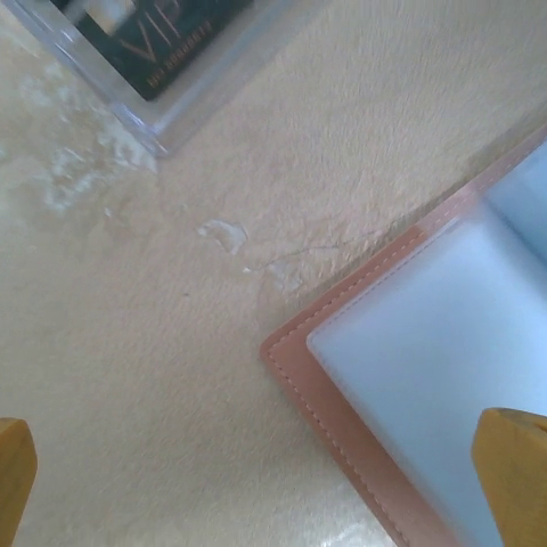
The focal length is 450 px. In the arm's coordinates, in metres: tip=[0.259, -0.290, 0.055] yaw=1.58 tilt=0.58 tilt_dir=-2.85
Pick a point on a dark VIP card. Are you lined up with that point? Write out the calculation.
Dark VIP card: pixel (149, 39)
Where the gripper would land: (271, 398)
Offset right in the image ~ -0.031 m
Offset up in the image ~ 0.101 m
Image right, in the arm's axes = (cos(yaw), sin(yaw)) = (cos(1.58), sin(1.58)) = (-0.009, 1.000)
Image up, in the arm's axes = (-sin(yaw), cos(yaw)) = (-1.000, -0.009)
Move = offset right * image right + offset up * image up = -0.031 * (-0.009, 1.000) + 0.101 * (-1.000, -0.009) = (-0.101, -0.032) m
Target = tip + move = (0.259, -0.290) + (-0.101, -0.032) = (0.158, -0.322) m
Length of the move = sqrt((-0.101)**2 + (-0.032)**2) = 0.106 m
Lined up (within 0.02 m)? 0.106 >= 0.02, so no
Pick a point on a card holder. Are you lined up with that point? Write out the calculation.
Card holder: pixel (466, 318)
Where the gripper would land: (271, 398)
Offset right in the image ~ 0.052 m
Offset up in the image ~ 0.024 m
Image right, in the arm's axes = (cos(yaw), sin(yaw)) = (cos(1.58), sin(1.58)) = (-0.009, 1.000)
Image up, in the arm's axes = (-sin(yaw), cos(yaw)) = (-1.000, -0.009)
Move = offset right * image right + offset up * image up = 0.052 * (-0.009, 1.000) + 0.024 * (-1.000, -0.009) = (-0.024, 0.052) m
Target = tip + move = (0.259, -0.290) + (-0.024, 0.052) = (0.235, -0.238) m
Length of the move = sqrt((-0.024)**2 + 0.052**2) = 0.057 m
Lined up (within 0.02 m)? 0.057 >= 0.02, so no
